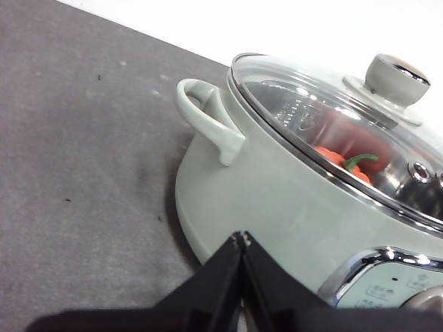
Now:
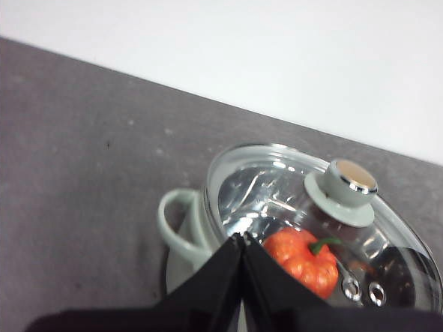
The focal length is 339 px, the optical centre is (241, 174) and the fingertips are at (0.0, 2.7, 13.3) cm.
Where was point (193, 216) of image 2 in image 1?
[217, 104]
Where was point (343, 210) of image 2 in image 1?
[392, 106]
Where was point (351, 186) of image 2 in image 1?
[405, 73]
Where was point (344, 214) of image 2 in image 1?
[394, 109]
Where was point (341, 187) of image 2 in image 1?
[393, 75]
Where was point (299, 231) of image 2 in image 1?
[329, 152]
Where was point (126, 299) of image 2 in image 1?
[126, 220]
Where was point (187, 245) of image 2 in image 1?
[216, 122]
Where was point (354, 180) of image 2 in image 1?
[407, 68]
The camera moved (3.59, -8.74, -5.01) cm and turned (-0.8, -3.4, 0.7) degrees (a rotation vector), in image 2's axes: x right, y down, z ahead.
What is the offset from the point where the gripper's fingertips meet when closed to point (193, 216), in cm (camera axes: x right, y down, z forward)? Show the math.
In image 1: (217, 104)
Lens distortion: small
With the camera's turn undone = (217, 104) rotated by (0.8, 3.4, -0.7) degrees = (236, 99)
Shift in y = 99 − 216 = -117 px
Pixels from centre = 99 − 174 = -75 px
Depth = (focal length × move down − pixels from centre × move ahead) / shift = (339 × (-8.74) − (-75) × (-5.01)) / (-117) = (-2962.86 − 375.75) / (-117) = -3338.61 / (-117) = 28.5 cm
Right of the camera = (x − centre x) × depth / focal length = (193 − 241) × 28.5 / 339 = -4.0 cm
Down from the camera = (y − centre y) × depth / focal length = (216 − 174) × 28.5 / 339 = 3.5 cm
From the fingertips = (right, down, depth) − fingertips = (-4.0, 3.5, 28.5) − (0.0, 2.7, 13.3) = (-4.0, 0.8, 15.2) cm
Would closing now pinch that exact spot? no
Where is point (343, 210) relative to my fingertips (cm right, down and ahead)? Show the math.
In image 1: (392, 106)
Lens distortion: small
With the camera's turn undone = (392, 106) rotated by (0.8, 3.4, -0.7) degrees = (416, 97)
Shift in y = 97 − 210 = -113 px
Pixels from centre = 97 − 174 = -77 px
Depth = (focal length × move down − pixels from centre × move ahead) / shift = (339 × (-8.74) − (-77) × (-5.01)) / (-113) = (-2962.86 − 385.77) / (-113) = -3348.63 / (-113) = 29.6 cm
Right of the camera = (x − centre x) × depth / focal length = (343 − 241) × 29.6 / 339 = 8.9 cm
Down from the camera = (y − centre y) × depth / focal length = (210 − 174) × 29.6 / 339 = 3.1 cm
From the fingertips = (right, down, depth) − fingertips = (8.9, 3.1, 29.6) − (0.0, 2.7, 13.3) = (8.9, 0.4, 16.3) cm
Would closing now pinch that exact spot? no
